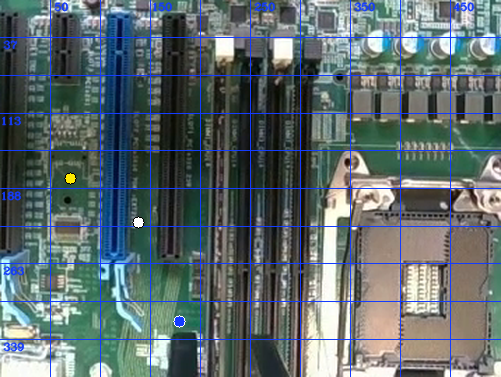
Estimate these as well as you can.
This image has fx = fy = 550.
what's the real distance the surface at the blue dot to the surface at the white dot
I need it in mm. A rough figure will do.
41 mm

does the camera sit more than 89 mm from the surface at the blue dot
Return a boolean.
true

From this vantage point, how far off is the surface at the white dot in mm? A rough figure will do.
209 mm

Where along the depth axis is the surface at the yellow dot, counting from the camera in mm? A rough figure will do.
205 mm

